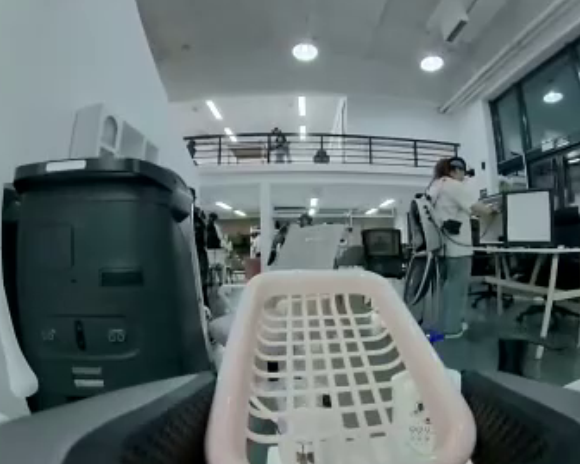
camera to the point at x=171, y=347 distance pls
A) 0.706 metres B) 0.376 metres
A
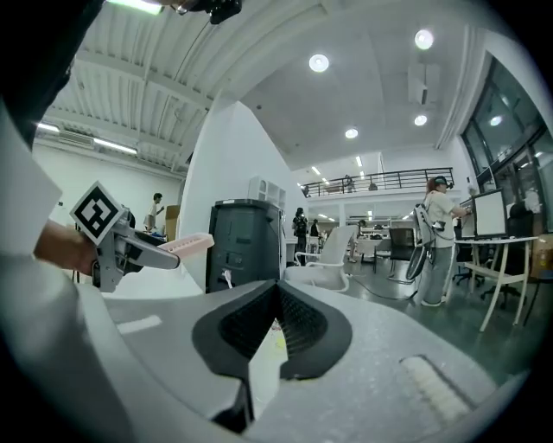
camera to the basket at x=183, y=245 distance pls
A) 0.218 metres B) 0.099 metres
A
